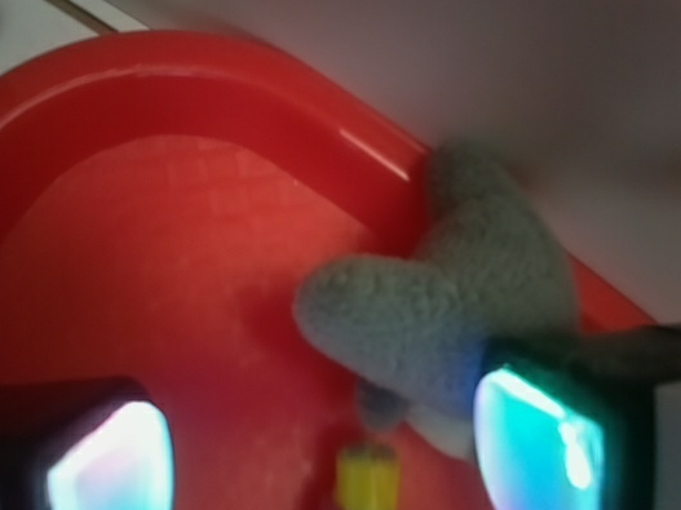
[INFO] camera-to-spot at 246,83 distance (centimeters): 10
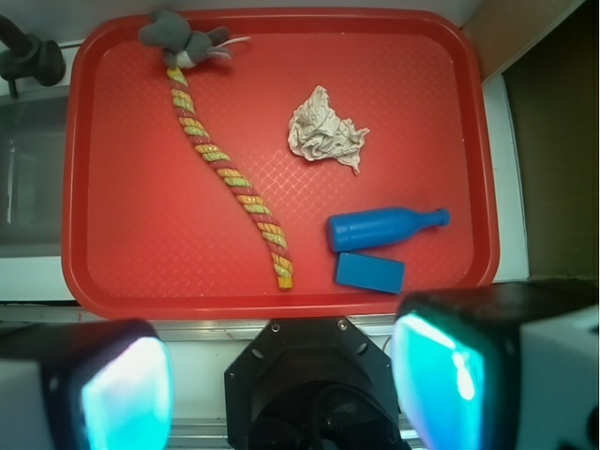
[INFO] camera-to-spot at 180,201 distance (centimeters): 30
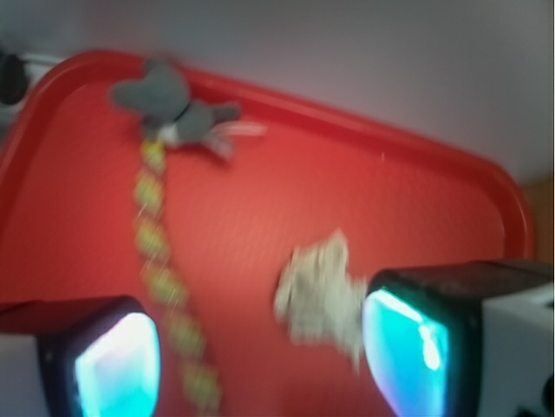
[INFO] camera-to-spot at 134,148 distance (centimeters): 21
